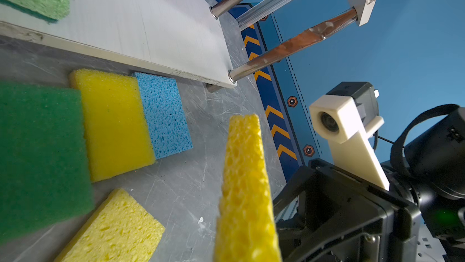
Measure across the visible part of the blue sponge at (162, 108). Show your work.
True size ≈ 11.9 cm
Endpoints: (154, 75), (174, 153)
Size in the image = √((174 - 154)² + (153 - 75)²) = 81 px
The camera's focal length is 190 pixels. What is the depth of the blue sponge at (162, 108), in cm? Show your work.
Depth = focal length × true size / size in the image = 190 × 11.9 / 81 = 27.9 cm
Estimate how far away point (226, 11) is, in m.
0.447
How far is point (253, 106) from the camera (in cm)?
67.5
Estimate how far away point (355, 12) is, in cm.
32.5
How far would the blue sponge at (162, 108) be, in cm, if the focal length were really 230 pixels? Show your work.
Depth = focal length × true size / size in the image = 230 × 11.9 / 81 = 33.8 cm
